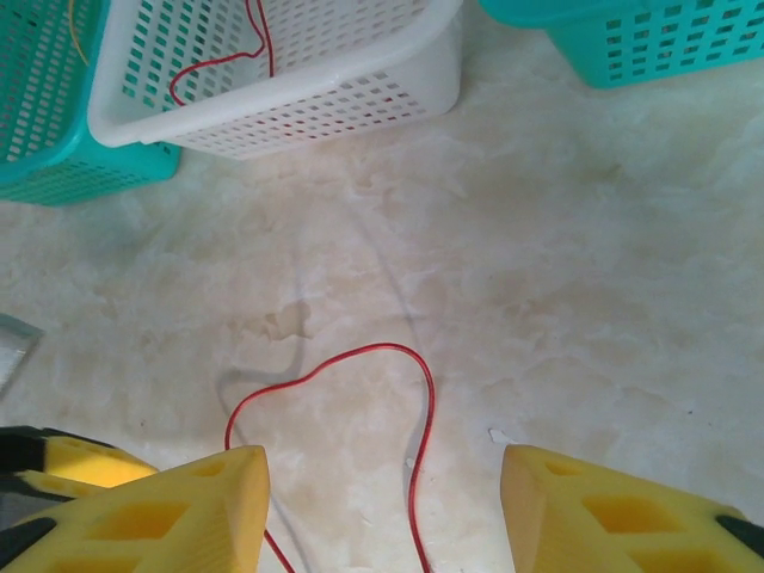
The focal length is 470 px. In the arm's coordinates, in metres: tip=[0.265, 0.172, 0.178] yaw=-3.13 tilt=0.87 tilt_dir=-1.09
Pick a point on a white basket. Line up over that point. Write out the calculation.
White basket: at (362, 65)
Spot straight below the gripper: (540, 448)
Offset right in the picture ≈ -0.042 m
Offset up in the picture ≈ 0.166 m
Picture right, in the arm's axes = (cos(yaw), sin(yaw)) = (cos(-3.13), sin(-3.13)) = (-1.000, -0.012)
Picture up, in the arm's axes = (-sin(yaw), cos(yaw)) = (0.012, -1.000)
Move = offset right × picture right + offset up × picture up = -0.042 × (-1.000, -0.012) + 0.166 × (0.012, -1.000) = (0.044, -0.165) m
Goal = tip + move = (0.265, 0.172) + (0.044, -0.165) = (0.309, 0.007) m
Length of the move = √(0.044² + (-0.165)²) = 0.171 m
Lined up to begin with (within 0.02 m)? 0.171 ≥ 0.02, so no
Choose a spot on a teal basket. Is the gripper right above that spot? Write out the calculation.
Teal basket: at (54, 164)
Spot straight below the gripper: (540, 448)
Offset right in the picture ≈ -0.290 m
Offset up in the picture ≈ 0.187 m
Picture right, in the arm's axes = (cos(yaw), sin(yaw)) = (cos(-3.13), sin(-3.13)) = (-1.000, -0.012)
Picture up, in the arm's axes = (-sin(yaw), cos(yaw)) = (0.012, -1.000)
Move = offset right × picture right + offset up × picture up = -0.290 × (-1.000, -0.012) + 0.187 × (0.012, -1.000) = (0.292, -0.184) m
Goal = tip + move = (0.265, 0.172) + (0.292, -0.184) = (0.557, -0.012) m
Length of the move = √(0.292² + (-0.184)²) = 0.345 m
Lined up (within 0.02 m)? 0.345 ≥ 0.02, so no
